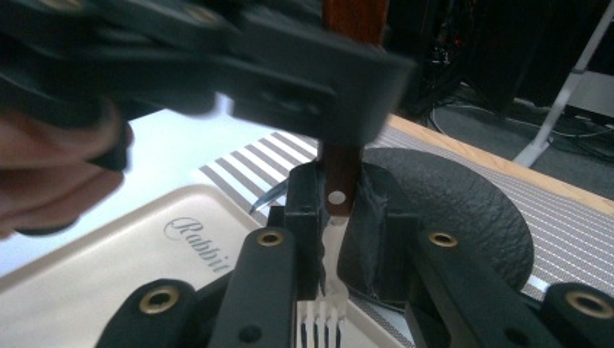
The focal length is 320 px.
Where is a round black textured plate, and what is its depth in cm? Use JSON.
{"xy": [464, 206], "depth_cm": 31.5}
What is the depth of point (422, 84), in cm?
160.1
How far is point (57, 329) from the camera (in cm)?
23.3
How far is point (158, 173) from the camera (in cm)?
38.1
